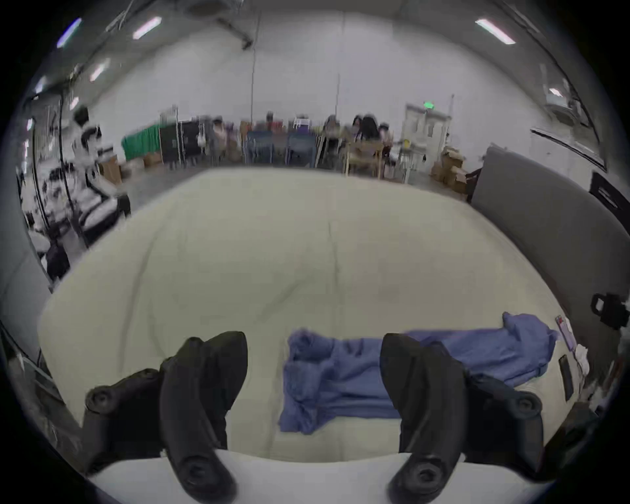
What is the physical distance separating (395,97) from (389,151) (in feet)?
8.182

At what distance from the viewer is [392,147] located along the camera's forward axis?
11.720 feet

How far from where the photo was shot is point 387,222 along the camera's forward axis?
0.633 metres

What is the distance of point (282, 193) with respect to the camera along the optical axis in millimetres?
763

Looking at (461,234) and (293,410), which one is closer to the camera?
(293,410)

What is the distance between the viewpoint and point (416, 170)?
17.539 ft

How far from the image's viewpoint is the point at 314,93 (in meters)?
4.105

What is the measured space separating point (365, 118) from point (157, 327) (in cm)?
293.0

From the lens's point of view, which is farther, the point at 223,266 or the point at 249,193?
the point at 249,193

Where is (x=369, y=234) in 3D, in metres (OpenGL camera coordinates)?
(0.167, 0.058, -0.553)

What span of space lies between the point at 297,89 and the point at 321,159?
2792 mm

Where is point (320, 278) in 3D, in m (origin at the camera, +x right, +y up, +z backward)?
(0.011, -0.053, -0.386)

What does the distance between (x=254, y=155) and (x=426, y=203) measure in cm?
385.2

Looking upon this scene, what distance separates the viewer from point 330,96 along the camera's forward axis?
4153mm

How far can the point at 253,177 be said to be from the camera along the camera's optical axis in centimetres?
94.3

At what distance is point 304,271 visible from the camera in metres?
0.398

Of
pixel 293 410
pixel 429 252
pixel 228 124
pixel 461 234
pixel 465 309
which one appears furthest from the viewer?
pixel 228 124

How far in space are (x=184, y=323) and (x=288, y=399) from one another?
0.214 metres

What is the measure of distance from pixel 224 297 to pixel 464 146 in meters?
7.576

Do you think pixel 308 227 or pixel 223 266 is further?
pixel 308 227

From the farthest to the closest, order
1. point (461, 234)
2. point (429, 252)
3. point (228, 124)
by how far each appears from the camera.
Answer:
1. point (228, 124)
2. point (461, 234)
3. point (429, 252)

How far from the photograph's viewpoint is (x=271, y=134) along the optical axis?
2.822 metres

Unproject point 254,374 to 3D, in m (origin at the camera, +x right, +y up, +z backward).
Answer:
(-0.085, -0.172, -0.218)
